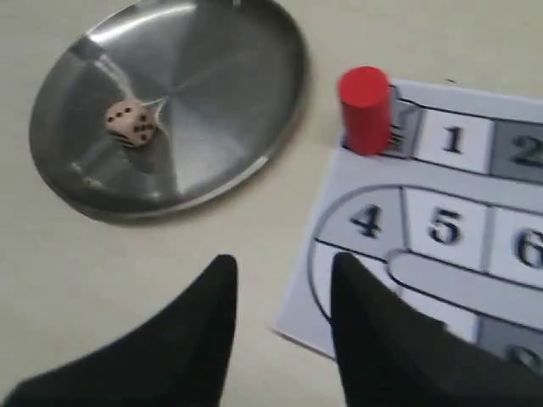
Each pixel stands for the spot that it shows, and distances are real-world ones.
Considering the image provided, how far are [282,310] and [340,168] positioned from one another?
0.111 m

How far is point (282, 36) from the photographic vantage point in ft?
1.245

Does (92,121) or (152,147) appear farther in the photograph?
(92,121)

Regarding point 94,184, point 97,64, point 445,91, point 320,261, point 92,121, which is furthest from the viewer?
point 97,64

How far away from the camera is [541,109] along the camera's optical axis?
29.6 cm

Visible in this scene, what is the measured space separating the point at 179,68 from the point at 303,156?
6.39 inches

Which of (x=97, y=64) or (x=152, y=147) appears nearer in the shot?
(x=152, y=147)

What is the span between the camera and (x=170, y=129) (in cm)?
36.1

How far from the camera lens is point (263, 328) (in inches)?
10.39

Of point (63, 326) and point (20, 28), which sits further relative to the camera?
point (20, 28)

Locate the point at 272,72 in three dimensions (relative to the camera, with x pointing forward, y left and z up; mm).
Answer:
(366, -2, 100)

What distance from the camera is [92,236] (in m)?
0.326

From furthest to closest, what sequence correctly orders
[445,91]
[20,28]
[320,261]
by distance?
1. [20,28]
2. [445,91]
3. [320,261]

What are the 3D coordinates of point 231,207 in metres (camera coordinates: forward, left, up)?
(0.312, 0.029, -0.015)

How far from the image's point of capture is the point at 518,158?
28.2 cm

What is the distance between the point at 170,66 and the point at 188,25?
0.055 m

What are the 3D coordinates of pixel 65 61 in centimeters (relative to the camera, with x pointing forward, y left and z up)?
(41.8, 20.3, 12.4)

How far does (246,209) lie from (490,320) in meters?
0.169

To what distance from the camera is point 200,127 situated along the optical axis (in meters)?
0.355

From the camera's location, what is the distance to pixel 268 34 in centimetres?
38.9

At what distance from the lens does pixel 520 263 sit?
250mm

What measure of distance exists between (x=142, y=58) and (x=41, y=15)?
0.183 meters

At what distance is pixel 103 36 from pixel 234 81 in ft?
0.521
